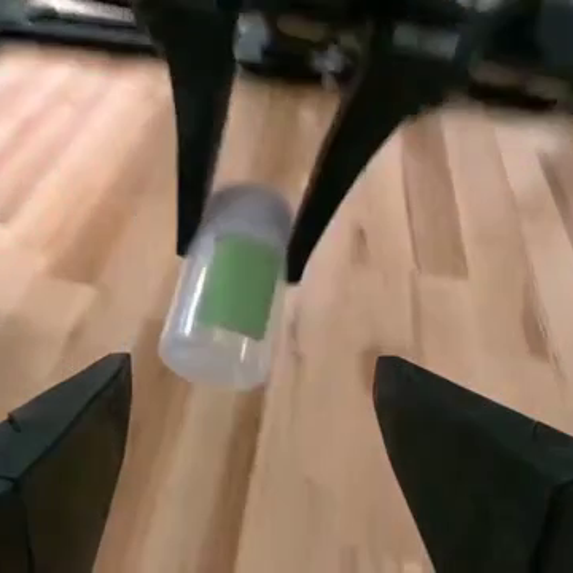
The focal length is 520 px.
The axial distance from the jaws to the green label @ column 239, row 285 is 2 in.
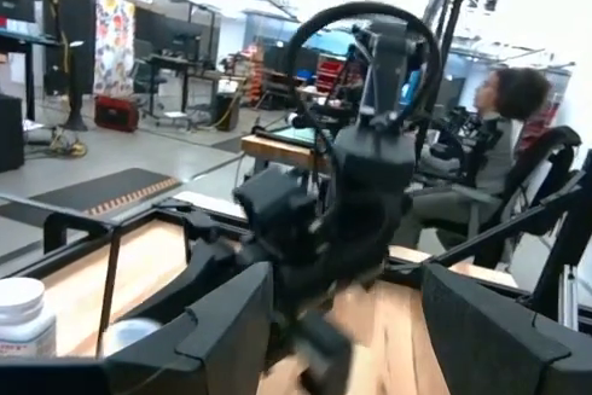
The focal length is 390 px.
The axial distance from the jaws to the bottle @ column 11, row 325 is 6 in.
